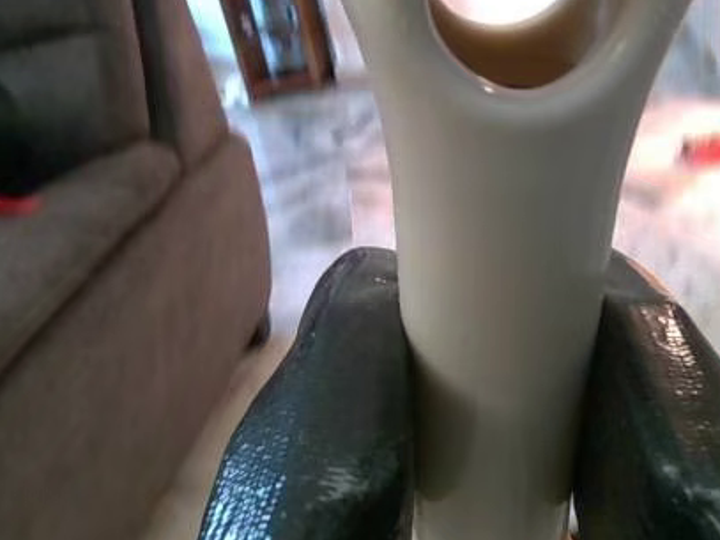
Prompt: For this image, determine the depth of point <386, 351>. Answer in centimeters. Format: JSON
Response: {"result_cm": 6.8}

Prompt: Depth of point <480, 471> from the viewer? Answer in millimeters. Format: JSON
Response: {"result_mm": 78}

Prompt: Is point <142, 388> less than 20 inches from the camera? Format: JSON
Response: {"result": false}

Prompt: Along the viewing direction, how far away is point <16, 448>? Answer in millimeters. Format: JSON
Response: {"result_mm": 873}

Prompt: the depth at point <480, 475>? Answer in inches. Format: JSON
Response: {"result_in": 3.1}

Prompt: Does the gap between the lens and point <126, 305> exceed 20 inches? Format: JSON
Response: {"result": true}

